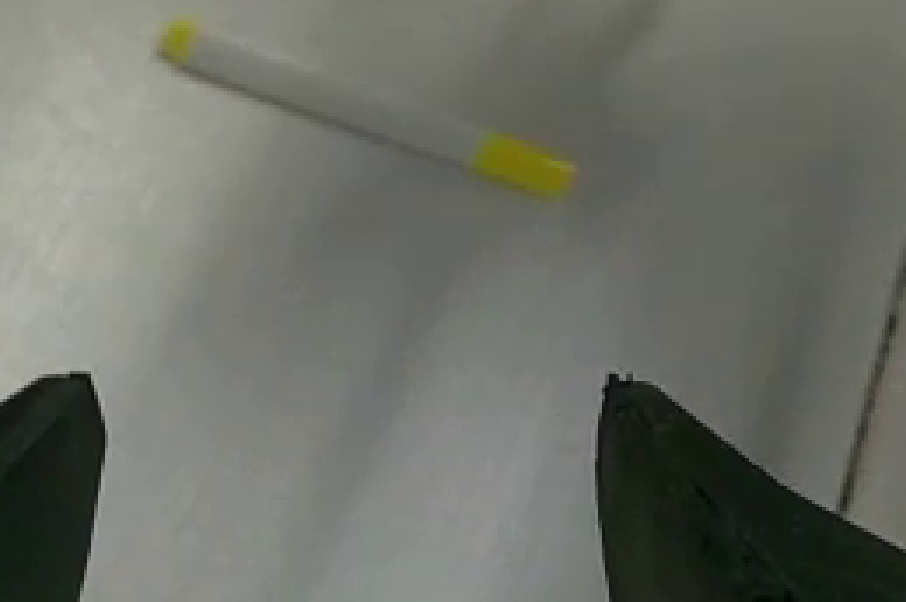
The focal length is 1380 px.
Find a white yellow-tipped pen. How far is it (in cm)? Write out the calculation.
Position in the image: (194, 50)
Endpoints: (163, 38), (571, 184)
Size in pixels = √((571 - 163)² + (184 - 38)²) = 433 px
True size ≈ 12.3 cm
Distance from the camera = focal length · true size / size in pixels = 1380 · 12.3 / 433 = 39.2 cm
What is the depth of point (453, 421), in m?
0.365
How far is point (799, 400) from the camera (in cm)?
41.1
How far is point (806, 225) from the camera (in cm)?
43.5
